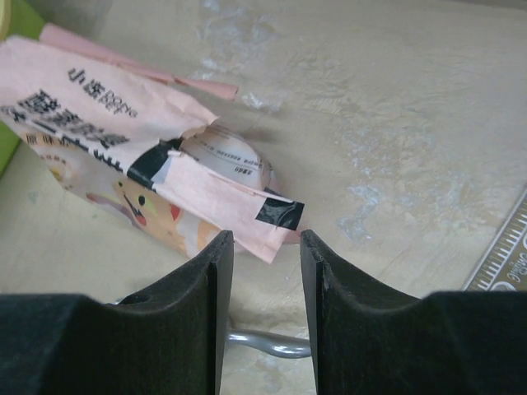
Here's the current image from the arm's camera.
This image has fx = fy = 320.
sideways move needed to align with the ruler? Roughly is fine. Use a full sentence.
The lateral shift required before the jaws line up with the ruler is 21 centimeters right.
What's the along-axis gap between the gripper tips and the ruler? Roughly is fine. Use a full sentence.
The remaining forward travel before the fingers are even with the ruler is 5 centimeters.
